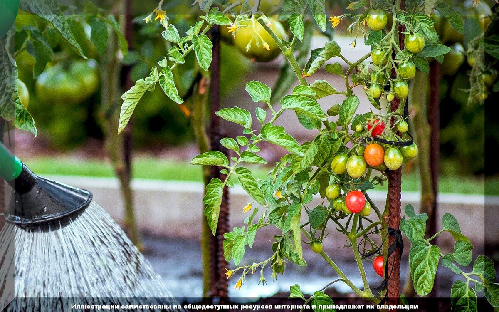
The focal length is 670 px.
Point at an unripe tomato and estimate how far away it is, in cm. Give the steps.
Pixel: (258, 35)
Edge pixels: (234, 40), (286, 38)
Span in the image = sqrt((286 - 234)^2 + (40 - 38)^2) = 52 px
Real span: about 7.7 cm
Distance = focal length * real span / span in the image = 670 * 7.7 / 52 = 99.2 cm
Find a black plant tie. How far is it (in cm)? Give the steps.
Pixel: (391, 250)
Edge pixels: (379, 304), (398, 230)
Span in the image = sqrt((398 - 379)^2 + (304 - 230)^2) = 76 px
Real span: about 9.1 cm
Distance = focal length * real span / span in the image = 670 * 9.1 / 76 = 80.2 cm
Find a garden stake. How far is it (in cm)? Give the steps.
Pixel: (214, 172)
Edge pixels: (214, 28), (222, 297)
Span in the image = sqrt((222 - 214)^2 + (297 - 28)^2) = 269 px
Real span: about 40.1 cm
Distance = focal length * real span / span in the image = 670 * 40.1 / 269 = 99.9 cm
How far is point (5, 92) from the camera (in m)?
0.84
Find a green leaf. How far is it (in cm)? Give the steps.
Pixel: (423, 266)
Edge pixels: (423, 241), (423, 296)
Span in the image = 296 - 241 = 55 px
Real span: about 6.3 cm
Distance = focal length * real span / span in the image = 670 * 6.3 / 55 = 76.7 cm
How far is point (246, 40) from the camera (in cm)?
100.7
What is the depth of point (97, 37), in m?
0.99
